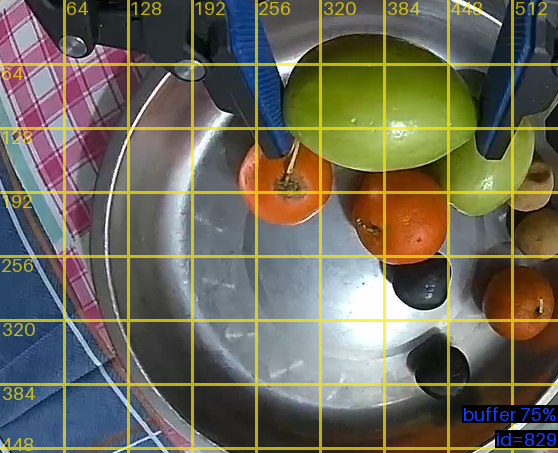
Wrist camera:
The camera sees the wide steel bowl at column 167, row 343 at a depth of 17.7 cm.
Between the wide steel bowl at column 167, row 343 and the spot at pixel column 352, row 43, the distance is 14.2 cm.
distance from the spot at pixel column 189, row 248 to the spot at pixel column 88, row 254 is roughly 5.5 cm
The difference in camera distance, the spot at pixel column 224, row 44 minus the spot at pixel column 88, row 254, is -11.5 cm.
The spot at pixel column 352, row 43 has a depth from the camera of 9.7 cm.
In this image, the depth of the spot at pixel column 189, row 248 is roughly 18.6 cm.
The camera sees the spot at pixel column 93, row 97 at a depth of 17.3 cm.
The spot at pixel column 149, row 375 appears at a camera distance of 16.3 cm.
